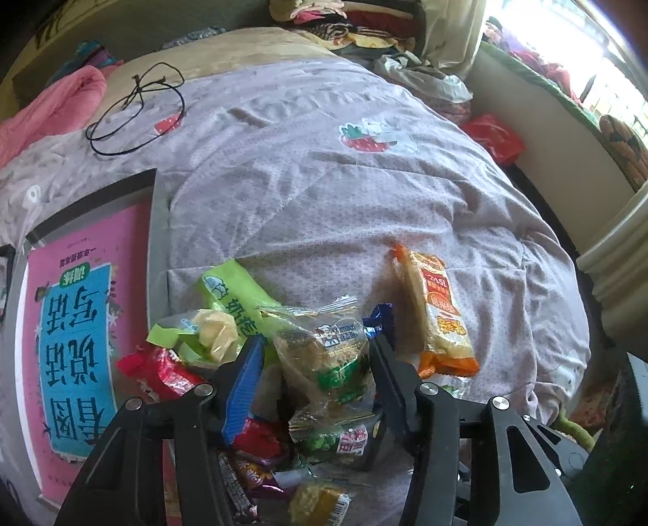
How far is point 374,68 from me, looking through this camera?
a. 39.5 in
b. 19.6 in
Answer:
a
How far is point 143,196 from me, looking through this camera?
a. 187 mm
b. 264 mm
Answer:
a
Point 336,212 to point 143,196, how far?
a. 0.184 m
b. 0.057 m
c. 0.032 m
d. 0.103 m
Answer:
a
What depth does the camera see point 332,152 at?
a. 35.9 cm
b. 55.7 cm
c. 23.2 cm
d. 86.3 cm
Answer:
c
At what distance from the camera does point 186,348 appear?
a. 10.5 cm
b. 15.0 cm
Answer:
a
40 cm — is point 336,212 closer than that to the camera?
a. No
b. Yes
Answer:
b
